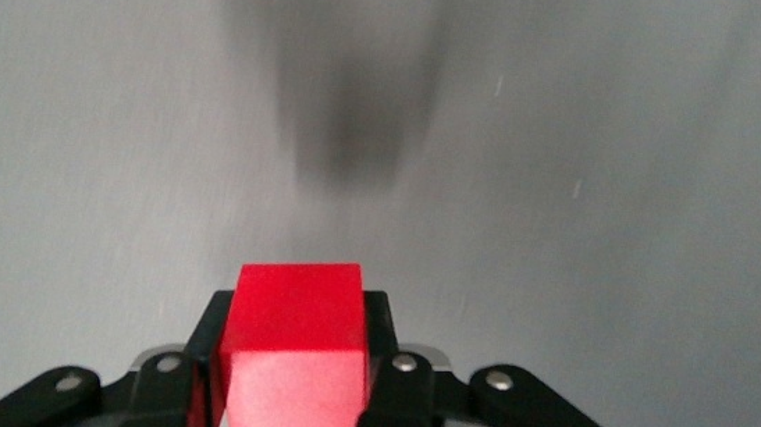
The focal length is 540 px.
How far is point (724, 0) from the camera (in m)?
0.174
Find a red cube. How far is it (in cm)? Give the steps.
Position in the image: (297, 358)
Edge pixels: (221, 358), (367, 358)
Apparent size = 367 - 221 = 146 px
True size ~ 3.4 cm
Distance = focal length * true size / apparent size = 540 * 3.4 / 146 = 12.6 cm
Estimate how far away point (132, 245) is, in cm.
20.5
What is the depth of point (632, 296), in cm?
22.6
